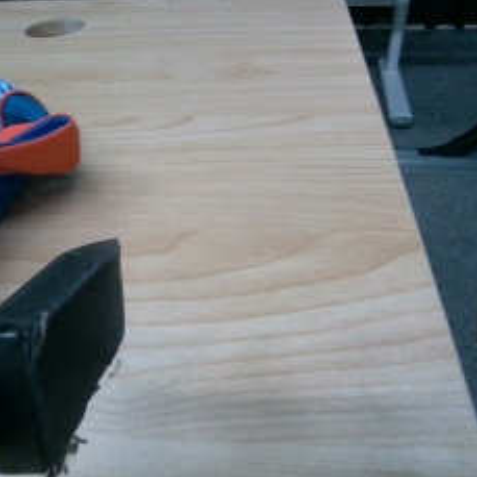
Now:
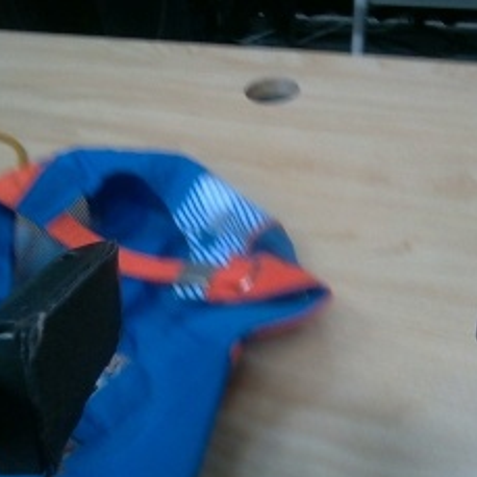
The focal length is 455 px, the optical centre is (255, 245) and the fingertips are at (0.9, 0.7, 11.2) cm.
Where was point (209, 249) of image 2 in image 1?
out of view
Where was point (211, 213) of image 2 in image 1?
out of view
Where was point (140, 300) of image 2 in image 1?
out of view
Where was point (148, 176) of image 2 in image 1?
out of view
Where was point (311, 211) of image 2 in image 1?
[90, 108]
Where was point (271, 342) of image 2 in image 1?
[33, 207]
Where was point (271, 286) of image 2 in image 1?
[9, 135]
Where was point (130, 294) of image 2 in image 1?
out of view
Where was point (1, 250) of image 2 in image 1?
out of view
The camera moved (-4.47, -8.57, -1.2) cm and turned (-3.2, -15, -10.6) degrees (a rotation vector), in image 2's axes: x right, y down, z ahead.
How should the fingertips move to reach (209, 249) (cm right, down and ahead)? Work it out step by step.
Match in image 1: out of view, so can't triangulate
Depth ~ 25.1 cm
Right of the camera = (x - centre x) * depth / focal length = (209 - 255) * 25.1 / 455 = -2.5 cm
Down from the camera = (y - centre y) * depth / focal length = (249 - 245) * 25.1 / 455 = 0.2 cm
Offset = (right, down, depth) - fingertips = (-2.5, 0.2, 25.1) - (0.9, 0.7, 11.2) = (-3.4, -0.5, 13.9) cm
Between the fingers? no
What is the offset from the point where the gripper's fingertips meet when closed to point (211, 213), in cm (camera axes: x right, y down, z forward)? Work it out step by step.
Match in image 1: out of view, so can't triangulate
Depth ~ 24.4 cm
Right of the camera = (x - centre x) * depth / focal length = (211 - 255) * 24.4 / 455 = -2.4 cm
Down from the camera = (y - centre y) * depth / focal length = (213 - 245) * 24.4 / 455 = -1.7 cm
Offset = (right, down, depth) - fingertips = (-2.4, -1.7, 24.4) - (0.9, 0.7, 11.2) = (-3.3, -2.4, 13.2) cm
Between the fingers? no
